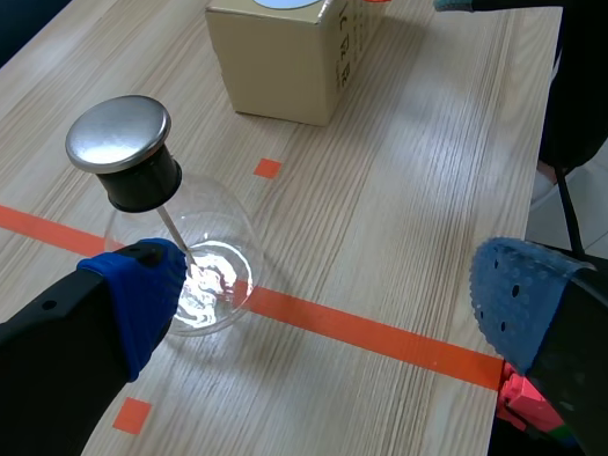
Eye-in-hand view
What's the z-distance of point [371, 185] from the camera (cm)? 36.7 centimeters
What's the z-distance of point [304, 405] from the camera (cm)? 27.8 centimeters
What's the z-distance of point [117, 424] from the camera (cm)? 28.5 centimeters
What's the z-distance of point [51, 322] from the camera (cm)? 7.7 centimeters
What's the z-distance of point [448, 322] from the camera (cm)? 29.6 centimeters
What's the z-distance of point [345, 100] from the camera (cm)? 42.8 centimeters
